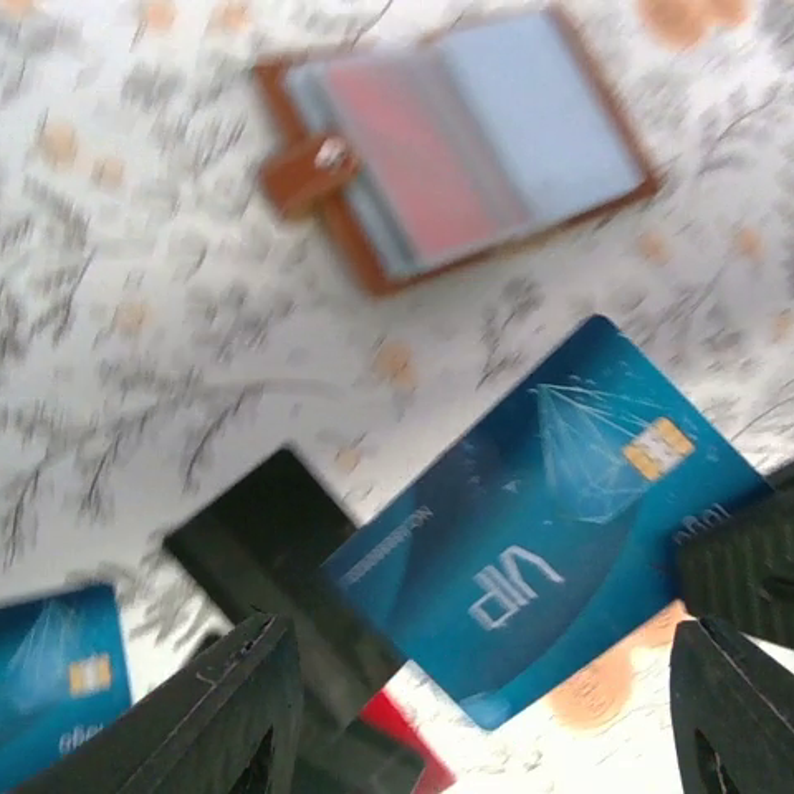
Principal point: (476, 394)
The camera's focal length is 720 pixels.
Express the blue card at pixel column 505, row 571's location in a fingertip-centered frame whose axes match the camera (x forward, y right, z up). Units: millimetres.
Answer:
53, 4, -2
